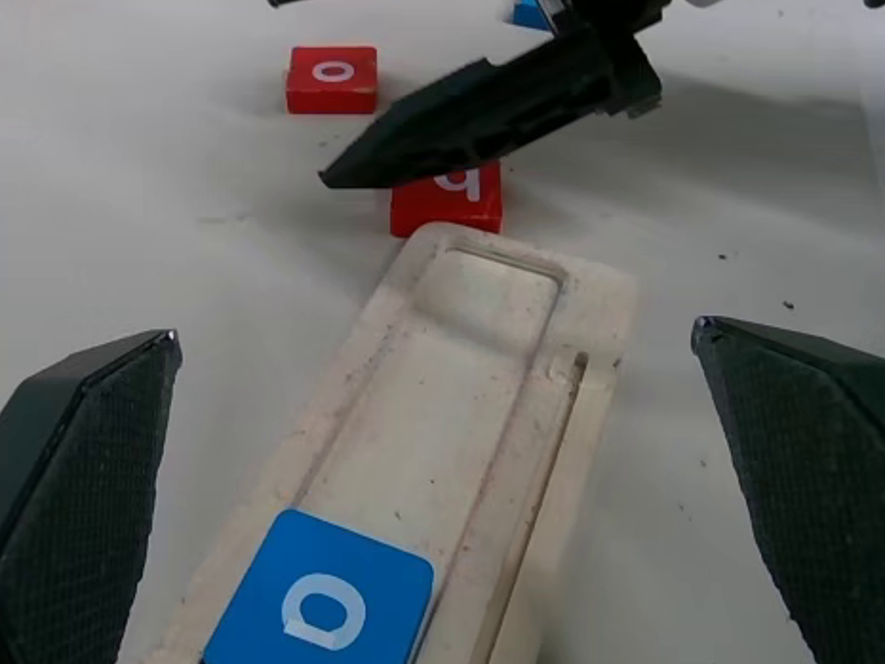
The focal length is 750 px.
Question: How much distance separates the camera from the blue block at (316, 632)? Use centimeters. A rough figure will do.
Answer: Its depth is about 12 centimeters.

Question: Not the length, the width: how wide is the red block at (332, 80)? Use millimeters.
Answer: Around 29 millimeters across.

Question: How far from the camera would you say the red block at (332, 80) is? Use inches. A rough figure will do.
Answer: Depth: 10 inches.

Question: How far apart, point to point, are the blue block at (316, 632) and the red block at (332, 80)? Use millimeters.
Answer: Around 183 millimeters, point to point.

